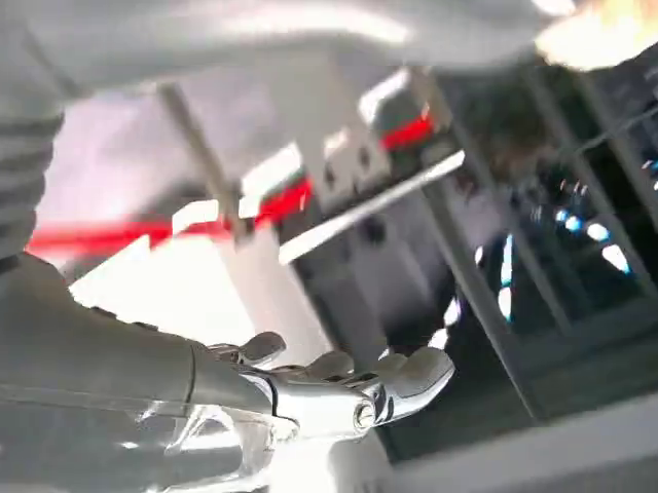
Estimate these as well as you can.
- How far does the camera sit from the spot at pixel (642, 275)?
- 3.18 m or so.
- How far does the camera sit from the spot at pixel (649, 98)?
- 3.13 m or so.
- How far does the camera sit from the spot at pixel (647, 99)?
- 3.13 m or so.
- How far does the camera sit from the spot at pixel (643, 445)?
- 2.72 m or so.
